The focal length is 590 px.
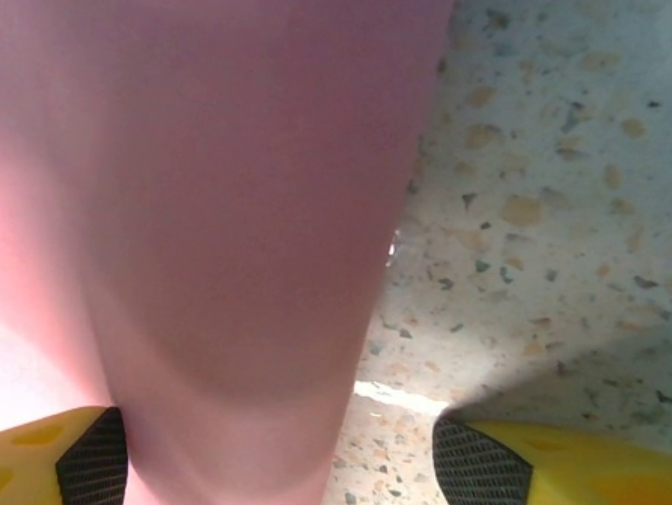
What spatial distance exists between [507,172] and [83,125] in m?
0.056

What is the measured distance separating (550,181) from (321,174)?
0.026 meters

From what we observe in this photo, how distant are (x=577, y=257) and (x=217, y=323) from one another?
0.168 ft

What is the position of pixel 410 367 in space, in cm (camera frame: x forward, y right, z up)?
(8.7, 1.0, -1.6)

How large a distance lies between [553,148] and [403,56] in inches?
0.75

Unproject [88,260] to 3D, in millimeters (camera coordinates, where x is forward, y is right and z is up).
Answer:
(92, -40, -1)

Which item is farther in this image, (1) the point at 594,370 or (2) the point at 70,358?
(2) the point at 70,358

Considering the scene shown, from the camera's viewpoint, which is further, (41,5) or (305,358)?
(305,358)

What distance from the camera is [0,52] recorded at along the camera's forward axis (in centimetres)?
7.5

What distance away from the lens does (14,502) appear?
0.061 metres

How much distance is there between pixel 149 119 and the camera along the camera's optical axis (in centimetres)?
7.5

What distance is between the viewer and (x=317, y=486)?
109 mm

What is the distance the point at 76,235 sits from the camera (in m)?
0.090

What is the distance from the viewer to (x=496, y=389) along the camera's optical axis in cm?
8.6

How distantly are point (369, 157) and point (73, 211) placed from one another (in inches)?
1.88

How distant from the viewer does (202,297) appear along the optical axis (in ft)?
0.291

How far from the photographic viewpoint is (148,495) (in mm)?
120

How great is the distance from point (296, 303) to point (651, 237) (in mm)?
45

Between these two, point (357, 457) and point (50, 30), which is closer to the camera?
point (50, 30)

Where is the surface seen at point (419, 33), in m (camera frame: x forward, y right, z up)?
(0.061, 0.009, 0.023)

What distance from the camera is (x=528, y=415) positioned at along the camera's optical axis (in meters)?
0.087
